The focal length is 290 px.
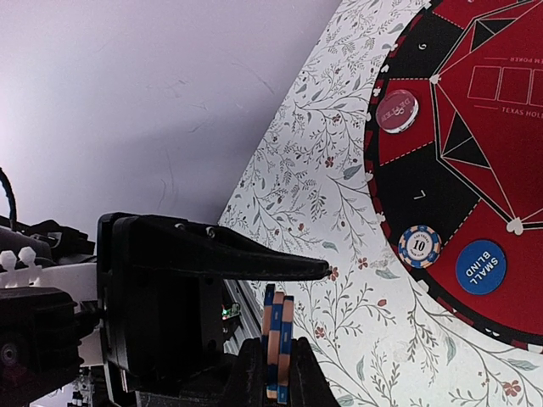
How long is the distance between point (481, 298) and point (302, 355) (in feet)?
0.70

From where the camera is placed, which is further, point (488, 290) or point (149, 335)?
point (488, 290)

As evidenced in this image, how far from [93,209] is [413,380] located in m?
0.69

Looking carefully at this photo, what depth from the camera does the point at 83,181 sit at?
21.95 inches

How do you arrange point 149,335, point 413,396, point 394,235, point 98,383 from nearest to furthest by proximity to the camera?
point 149,335 < point 413,396 < point 394,235 < point 98,383

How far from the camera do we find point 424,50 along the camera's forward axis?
318 mm

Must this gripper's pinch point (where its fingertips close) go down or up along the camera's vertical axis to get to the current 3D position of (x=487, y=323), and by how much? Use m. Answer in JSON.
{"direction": "down", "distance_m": 0.051}

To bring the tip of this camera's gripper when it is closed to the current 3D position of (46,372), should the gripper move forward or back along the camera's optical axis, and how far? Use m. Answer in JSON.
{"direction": "back", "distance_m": 0.026}

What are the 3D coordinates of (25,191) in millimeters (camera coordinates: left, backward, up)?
(577, -505, 26)

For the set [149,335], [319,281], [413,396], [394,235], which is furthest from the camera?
[319,281]

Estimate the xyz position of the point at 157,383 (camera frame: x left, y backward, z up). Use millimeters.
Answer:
(50, -102, -79)

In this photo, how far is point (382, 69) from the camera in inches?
14.79

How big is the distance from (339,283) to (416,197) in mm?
137

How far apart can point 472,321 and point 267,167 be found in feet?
1.44

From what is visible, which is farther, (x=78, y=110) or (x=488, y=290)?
(x=78, y=110)

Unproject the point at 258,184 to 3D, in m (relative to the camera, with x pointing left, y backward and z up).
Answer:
(0.028, -0.563, 0.035)

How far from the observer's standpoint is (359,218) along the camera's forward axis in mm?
343

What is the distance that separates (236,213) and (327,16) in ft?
1.67

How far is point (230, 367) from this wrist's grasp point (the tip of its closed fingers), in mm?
54

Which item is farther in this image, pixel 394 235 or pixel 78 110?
pixel 78 110

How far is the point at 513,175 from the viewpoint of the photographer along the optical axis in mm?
200

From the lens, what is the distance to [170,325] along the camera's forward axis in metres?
0.13

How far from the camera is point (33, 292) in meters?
0.07

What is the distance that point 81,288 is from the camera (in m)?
0.13

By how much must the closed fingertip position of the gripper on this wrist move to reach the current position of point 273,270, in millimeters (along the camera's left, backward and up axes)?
(1, -13, 27)

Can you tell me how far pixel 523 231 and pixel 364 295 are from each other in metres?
0.18

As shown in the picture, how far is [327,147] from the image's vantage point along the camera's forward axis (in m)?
0.43
